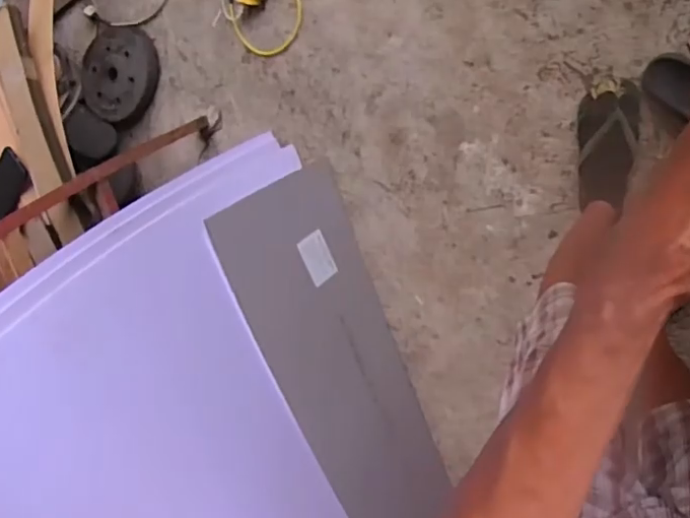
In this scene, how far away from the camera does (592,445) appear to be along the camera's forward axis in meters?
0.274

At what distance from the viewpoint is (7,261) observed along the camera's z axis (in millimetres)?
1121

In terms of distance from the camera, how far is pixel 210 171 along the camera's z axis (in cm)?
112.3

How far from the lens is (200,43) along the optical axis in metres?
1.282

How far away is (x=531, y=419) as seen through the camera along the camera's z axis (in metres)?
0.273

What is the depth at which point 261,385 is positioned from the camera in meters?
1.073

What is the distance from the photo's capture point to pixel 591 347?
0.835 ft

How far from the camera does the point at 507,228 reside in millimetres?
1179

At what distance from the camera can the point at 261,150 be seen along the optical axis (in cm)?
122.6
